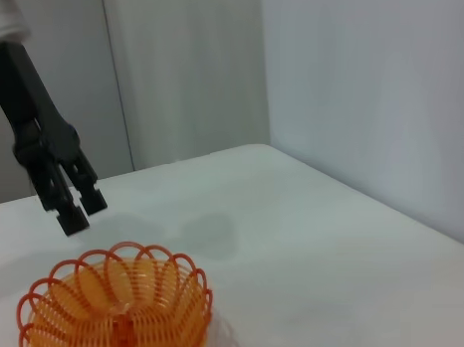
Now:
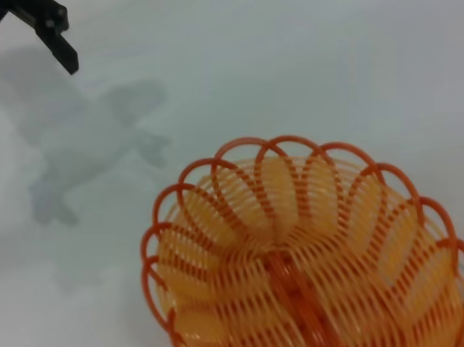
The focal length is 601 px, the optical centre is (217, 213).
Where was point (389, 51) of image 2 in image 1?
[336, 307]
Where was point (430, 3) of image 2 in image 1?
[373, 266]
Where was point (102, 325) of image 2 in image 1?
out of view
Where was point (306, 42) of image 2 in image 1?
[259, 288]
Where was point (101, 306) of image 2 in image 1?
out of view
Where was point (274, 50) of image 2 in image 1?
[228, 291]
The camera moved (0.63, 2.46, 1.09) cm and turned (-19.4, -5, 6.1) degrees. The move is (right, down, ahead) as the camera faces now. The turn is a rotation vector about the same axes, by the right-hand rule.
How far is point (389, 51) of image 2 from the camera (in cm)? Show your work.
In image 1: (336, 307)
Lens distortion: small
Without the rotation = (336, 307) rotated by (19.4, 5, -6.1) degrees = (392, 85)
Parallax in y = 85 − 51 = 34 px
Pixels from centre = 85 − 213 = -128 px
Depth = (focal length × move down − pixels from centre × move ahead) ÷ parallax = (601 × 2.46 − (-128) × 1.09) ÷ 34 = (1478.46 − (-139.52)) ÷ 34 = 1617.98 ÷ 34 = 47.6 cm
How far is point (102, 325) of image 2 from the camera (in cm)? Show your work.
In image 1: out of view, so can't triangulate
Depth by eye ≈ 34.5 cm
